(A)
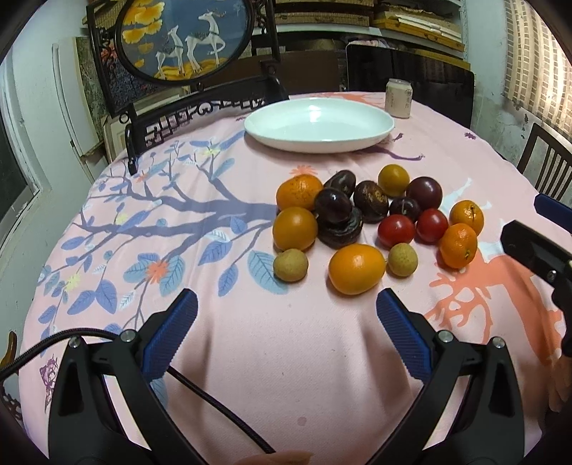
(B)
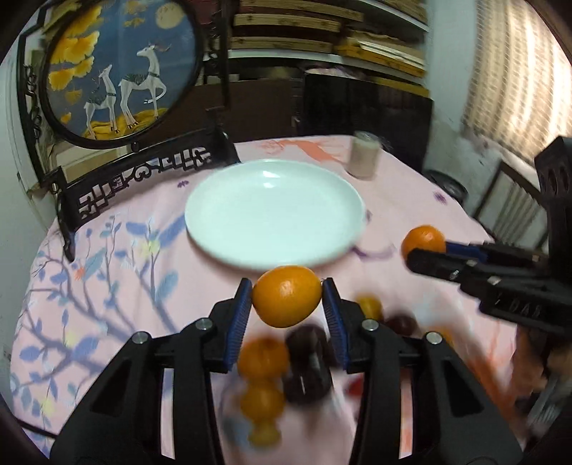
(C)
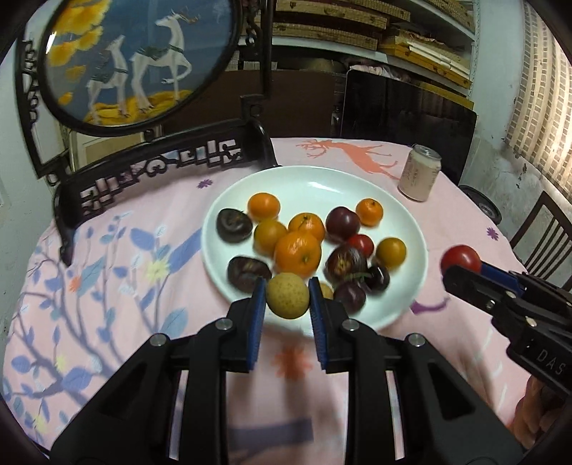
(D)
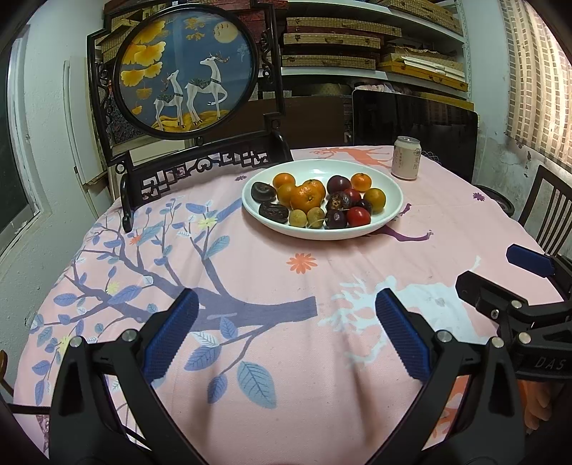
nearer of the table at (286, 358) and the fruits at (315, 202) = the table
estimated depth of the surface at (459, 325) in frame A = 11.5 cm
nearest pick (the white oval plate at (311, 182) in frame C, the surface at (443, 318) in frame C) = the surface at (443, 318) in frame C
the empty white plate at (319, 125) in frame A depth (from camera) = 37.4 cm
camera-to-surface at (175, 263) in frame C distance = 22.3 cm
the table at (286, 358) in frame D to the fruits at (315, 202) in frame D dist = 20.5 cm
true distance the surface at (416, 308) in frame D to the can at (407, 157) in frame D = 34.8 cm
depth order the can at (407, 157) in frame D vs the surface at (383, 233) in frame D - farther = the can at (407, 157) in frame D
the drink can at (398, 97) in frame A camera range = 38.9 cm
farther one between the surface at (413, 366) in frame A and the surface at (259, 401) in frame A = the surface at (259, 401) in frame A
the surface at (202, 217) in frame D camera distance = 34.9 cm
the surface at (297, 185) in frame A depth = 19.5 cm
